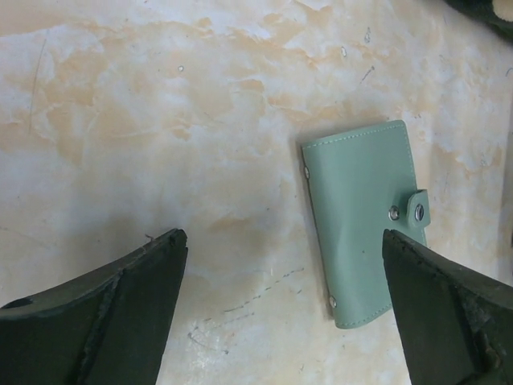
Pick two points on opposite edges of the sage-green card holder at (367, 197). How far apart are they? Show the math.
Real size ≈ 10.5 cm
Opposite edges: (355, 130), (390, 308)
Apparent size = sqrt((390 - 355)^2 + (308 - 130)^2) = 181 px
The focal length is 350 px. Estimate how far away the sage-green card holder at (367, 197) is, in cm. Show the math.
Distance from the camera = focal length * real size / apparent size = 350 * 10.5 / 181 = 20.3 cm
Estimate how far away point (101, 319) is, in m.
0.080
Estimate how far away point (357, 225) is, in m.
0.189
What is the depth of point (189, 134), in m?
0.157
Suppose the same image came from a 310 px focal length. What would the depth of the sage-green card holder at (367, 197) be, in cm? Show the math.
Distance from the camera = focal length * real size / apparent size = 310 * 10.5 / 181 = 18.0 cm
